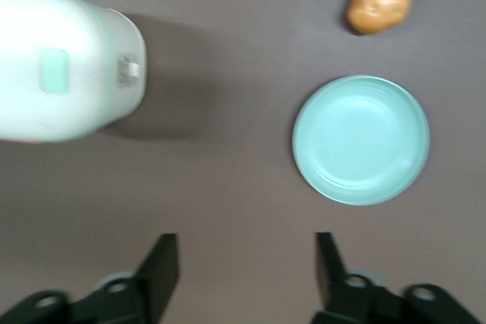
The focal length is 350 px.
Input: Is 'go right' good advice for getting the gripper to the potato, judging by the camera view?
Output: yes
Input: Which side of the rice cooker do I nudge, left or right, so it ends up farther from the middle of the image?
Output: right
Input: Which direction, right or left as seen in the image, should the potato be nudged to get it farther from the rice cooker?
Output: right
